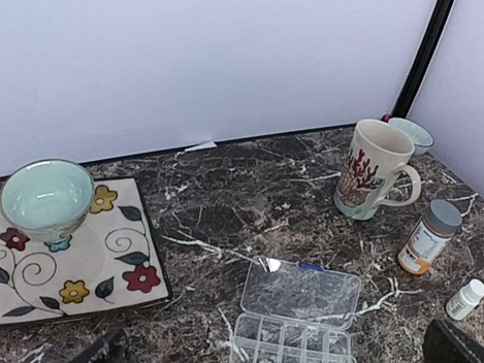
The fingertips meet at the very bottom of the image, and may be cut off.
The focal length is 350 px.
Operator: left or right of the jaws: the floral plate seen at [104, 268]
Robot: left
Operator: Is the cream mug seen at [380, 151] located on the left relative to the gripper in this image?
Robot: no
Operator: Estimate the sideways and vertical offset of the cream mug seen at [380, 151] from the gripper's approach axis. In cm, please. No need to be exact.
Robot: right: 14 cm and down: 9 cm
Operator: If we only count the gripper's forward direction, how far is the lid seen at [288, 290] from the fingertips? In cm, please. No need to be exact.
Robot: 25 cm
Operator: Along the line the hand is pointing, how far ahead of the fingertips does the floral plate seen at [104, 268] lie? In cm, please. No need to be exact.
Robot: 22 cm
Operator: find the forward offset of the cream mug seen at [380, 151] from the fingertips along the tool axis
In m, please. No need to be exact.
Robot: 0.37 m
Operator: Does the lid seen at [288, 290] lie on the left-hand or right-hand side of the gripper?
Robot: right
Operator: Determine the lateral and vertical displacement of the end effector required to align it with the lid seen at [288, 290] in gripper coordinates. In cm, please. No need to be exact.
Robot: right: 1 cm and down: 22 cm
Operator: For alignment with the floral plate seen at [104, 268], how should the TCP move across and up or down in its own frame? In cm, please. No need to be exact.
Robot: left: 20 cm and down: 17 cm
